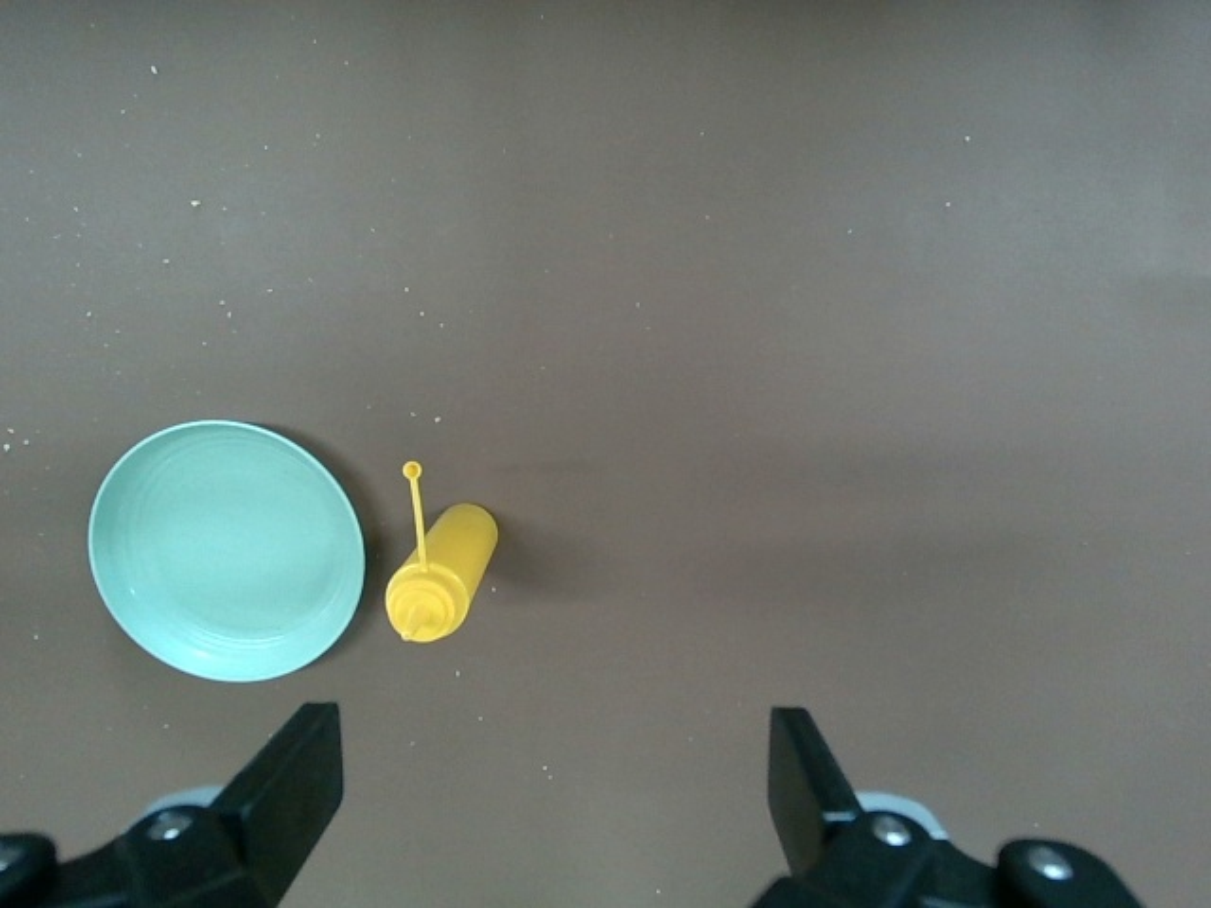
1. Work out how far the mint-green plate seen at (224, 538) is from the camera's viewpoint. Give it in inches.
The mint-green plate seen at (224, 538) sits about 21.5 in away.
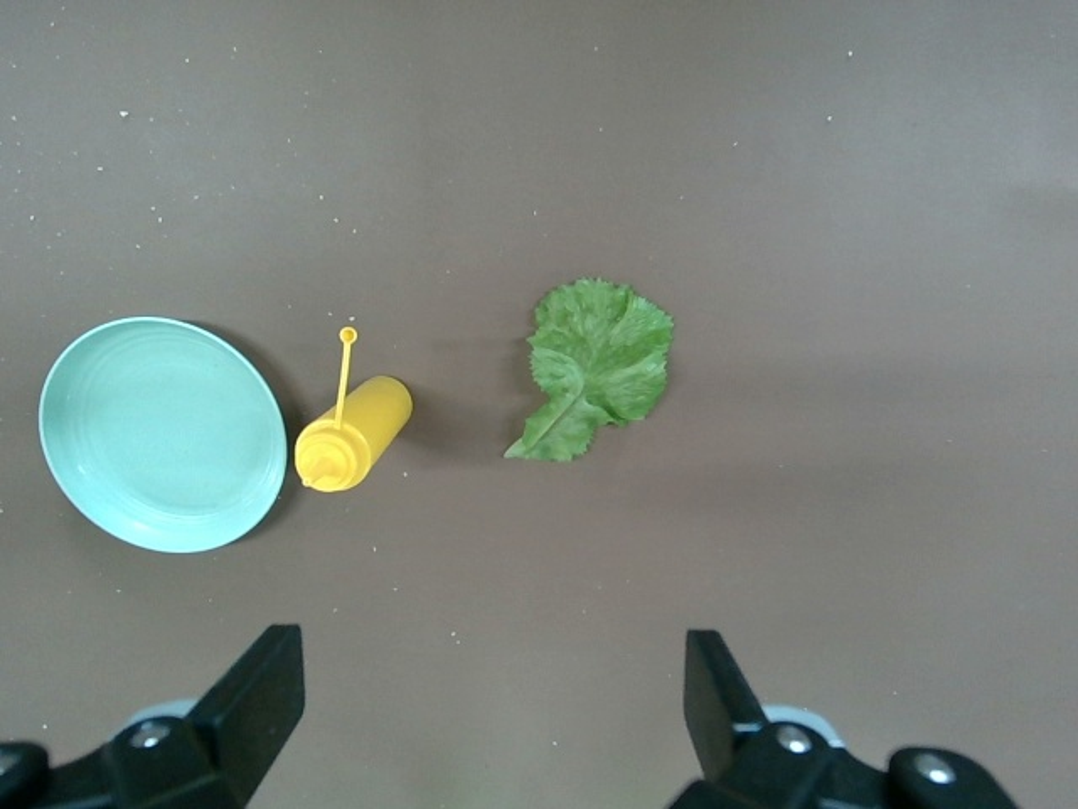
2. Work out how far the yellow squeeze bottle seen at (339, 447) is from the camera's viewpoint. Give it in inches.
The yellow squeeze bottle seen at (339, 447) sits about 15.5 in away.
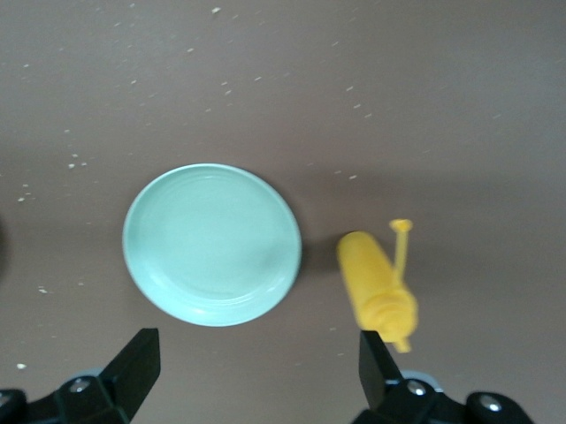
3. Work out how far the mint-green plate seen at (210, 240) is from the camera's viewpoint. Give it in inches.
The mint-green plate seen at (210, 240) sits about 16.0 in away.
